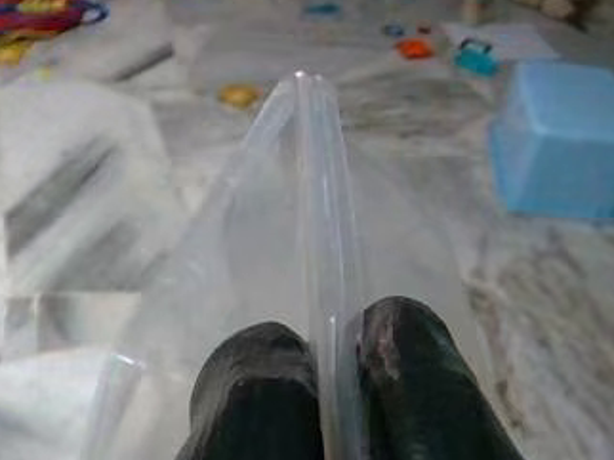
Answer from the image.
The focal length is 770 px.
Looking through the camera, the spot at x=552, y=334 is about 1.24m away.
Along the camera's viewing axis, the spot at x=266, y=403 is 0.07m out.
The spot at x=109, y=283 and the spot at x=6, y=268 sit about 0.17m from each other.
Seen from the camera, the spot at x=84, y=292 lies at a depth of 1.19m.
